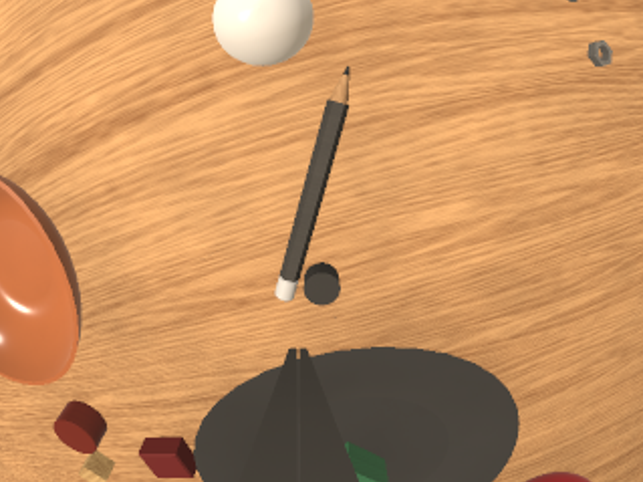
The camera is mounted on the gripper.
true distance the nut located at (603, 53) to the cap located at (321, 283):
7.8 inches
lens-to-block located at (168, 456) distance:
8.7 inches
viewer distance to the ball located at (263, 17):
4.5 inches
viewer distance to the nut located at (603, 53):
5.9 inches
